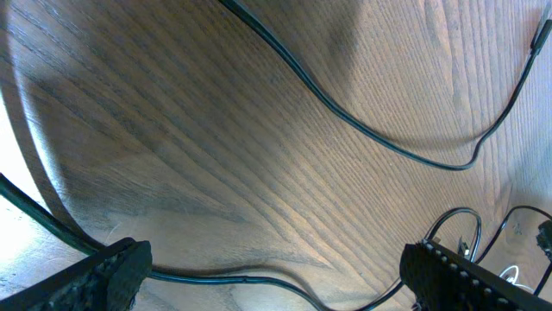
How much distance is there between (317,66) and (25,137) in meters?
0.136

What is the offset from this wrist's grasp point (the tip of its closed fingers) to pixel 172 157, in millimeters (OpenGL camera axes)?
(-50, 33, -38)

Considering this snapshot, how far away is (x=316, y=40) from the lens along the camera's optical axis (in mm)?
152

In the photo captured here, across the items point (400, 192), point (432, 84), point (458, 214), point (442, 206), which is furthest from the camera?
point (458, 214)

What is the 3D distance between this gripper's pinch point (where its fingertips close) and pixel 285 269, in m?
0.121

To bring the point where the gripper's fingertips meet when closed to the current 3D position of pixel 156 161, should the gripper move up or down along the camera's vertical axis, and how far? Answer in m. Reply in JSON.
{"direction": "up", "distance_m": 0.031}

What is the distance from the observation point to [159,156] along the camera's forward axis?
13.0 cm

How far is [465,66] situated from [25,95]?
0.956 ft

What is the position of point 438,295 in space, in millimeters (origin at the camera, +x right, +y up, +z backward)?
(48, -41, -83)

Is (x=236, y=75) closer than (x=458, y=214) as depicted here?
Yes

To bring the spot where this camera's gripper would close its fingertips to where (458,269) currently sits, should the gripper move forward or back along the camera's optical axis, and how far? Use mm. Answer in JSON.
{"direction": "back", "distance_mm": 22}

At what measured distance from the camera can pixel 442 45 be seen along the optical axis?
211 mm

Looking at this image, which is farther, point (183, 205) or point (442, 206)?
point (442, 206)

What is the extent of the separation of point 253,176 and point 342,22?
3.97 inches

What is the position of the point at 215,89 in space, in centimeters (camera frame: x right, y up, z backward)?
(-3.0, 3.2, -13.3)

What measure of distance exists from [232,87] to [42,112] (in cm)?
7.6

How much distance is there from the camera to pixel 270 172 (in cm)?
16.8

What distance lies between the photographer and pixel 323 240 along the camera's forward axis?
0.711ft

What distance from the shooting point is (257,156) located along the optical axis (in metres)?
0.159

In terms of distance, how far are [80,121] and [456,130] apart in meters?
0.295

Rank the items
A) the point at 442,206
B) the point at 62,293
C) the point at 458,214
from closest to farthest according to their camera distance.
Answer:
the point at 62,293
the point at 442,206
the point at 458,214

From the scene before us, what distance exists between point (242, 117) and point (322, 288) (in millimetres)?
174

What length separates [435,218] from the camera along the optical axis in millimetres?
311

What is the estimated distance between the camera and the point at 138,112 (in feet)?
0.392

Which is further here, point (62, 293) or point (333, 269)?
point (333, 269)

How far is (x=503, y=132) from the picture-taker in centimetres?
32.8

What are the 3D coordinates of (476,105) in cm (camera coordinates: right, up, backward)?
(19.4, 4.9, -27.1)
